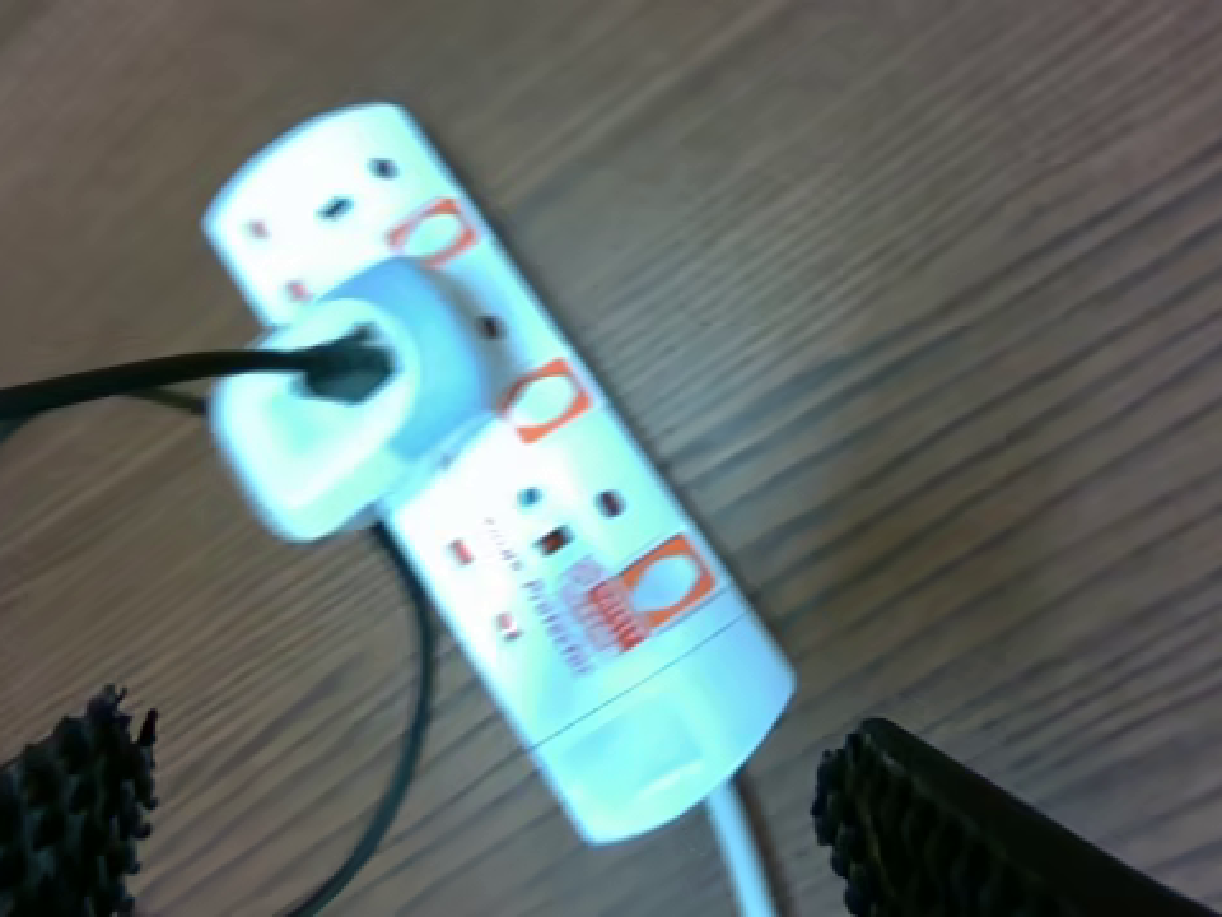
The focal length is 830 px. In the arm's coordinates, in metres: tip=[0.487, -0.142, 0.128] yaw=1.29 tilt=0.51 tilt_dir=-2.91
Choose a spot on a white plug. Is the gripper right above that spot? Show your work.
White plug: pixel (327, 457)
Going straight down, the gripper lands at: (632, 600)
Error right in the image ≈ -0.069 m
Error up in the image ≈ 0.034 m
Image right, in the arm's axes = (cos(yaw), sin(yaw)) = (cos(1.29), sin(1.29)) = (0.277, 0.961)
Image up, in the arm's axes = (-sin(yaw), cos(yaw)) = (-0.961, 0.277)
Move = error right · image right + error up · image up = -0.069 · (0.277, 0.961) + 0.034 · (-0.961, 0.277) = (-0.052, -0.057) m
New position = tip + move = (0.487, -0.142) + (-0.052, -0.057) = (0.435, -0.199) m
Distance to move = √((-0.052)² + (-0.057)²) = 0.077 m
Lined up (within 0.02 m)? 0.077 ≥ 0.02, so no
